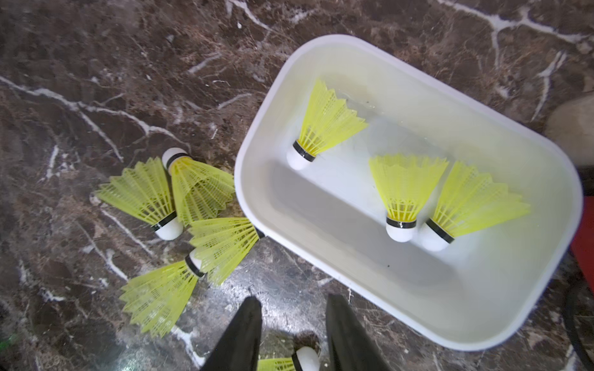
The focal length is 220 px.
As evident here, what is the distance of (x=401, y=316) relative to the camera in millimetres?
165

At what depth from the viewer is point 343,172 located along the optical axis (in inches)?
9.11

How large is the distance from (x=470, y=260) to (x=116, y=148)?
0.406m

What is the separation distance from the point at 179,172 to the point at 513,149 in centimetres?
29.2

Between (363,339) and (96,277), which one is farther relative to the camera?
(96,277)

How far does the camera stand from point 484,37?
22.5 cm

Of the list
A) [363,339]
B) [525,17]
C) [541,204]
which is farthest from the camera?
[525,17]

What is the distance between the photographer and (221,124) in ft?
0.801

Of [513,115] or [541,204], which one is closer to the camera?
[541,204]

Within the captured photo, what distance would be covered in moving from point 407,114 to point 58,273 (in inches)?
17.13

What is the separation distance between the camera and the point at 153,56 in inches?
9.86

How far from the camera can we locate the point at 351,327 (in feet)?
0.242

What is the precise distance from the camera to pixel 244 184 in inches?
7.01

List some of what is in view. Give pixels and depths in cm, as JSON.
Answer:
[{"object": "storage box", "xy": [370, 265], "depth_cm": 22.8}]

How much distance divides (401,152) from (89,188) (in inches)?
14.32

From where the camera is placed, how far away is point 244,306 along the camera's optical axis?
0.084m

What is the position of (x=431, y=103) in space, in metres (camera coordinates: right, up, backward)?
(0.113, 0.064, -0.181)

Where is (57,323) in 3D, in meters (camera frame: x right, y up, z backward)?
(-0.292, -0.157, -0.258)
